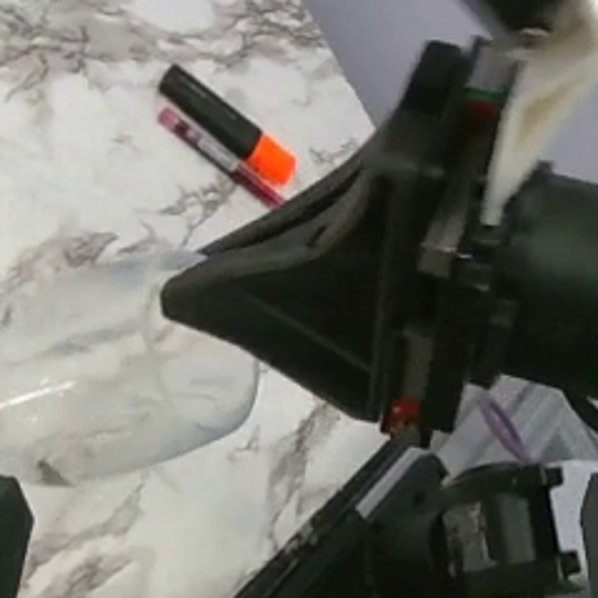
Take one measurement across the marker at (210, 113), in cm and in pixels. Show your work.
Real size ≈ 10.6 cm
Endpoints: (163, 75), (290, 177)
Size in the image = √((290 - 163)² + (177 - 75)²) = 163 px
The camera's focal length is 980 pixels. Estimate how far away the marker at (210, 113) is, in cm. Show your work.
Depth = focal length · real size / size in the image = 980 · 10.6 / 163 = 63.7 cm
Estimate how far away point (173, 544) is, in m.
0.533
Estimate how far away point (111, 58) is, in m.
0.609
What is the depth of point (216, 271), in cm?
29.1
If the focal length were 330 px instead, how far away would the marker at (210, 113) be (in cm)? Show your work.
Depth = focal length · real size / size in the image = 330 · 10.6 / 163 = 21.5 cm
